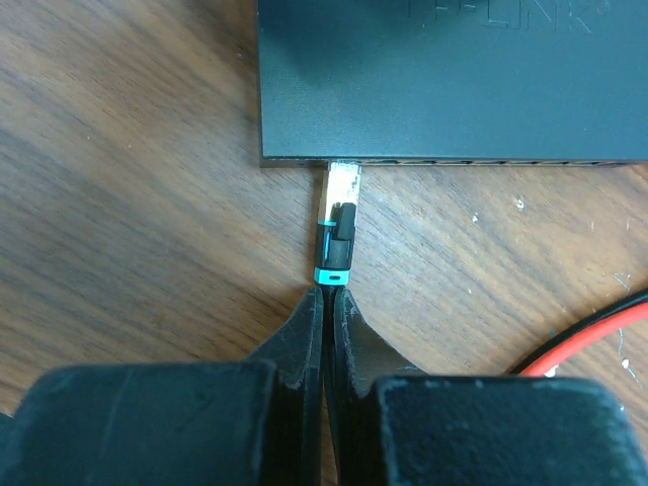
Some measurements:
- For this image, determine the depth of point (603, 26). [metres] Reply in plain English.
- Roughly 0.141 m from the viewpoint.
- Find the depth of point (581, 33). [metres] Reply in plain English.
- Estimated at 0.139 m.
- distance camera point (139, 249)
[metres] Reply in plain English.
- Roughly 0.138 m from the viewpoint.
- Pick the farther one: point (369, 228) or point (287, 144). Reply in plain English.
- Point (369, 228) sits farther back.
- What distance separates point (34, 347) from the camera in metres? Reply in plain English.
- Roughly 0.133 m from the viewpoint.
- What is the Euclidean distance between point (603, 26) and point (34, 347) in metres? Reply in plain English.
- They're about 0.228 m apart.
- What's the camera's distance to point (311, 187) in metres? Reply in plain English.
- About 0.149 m from the camera.
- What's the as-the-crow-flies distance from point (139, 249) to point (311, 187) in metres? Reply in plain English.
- Just about 0.065 m.
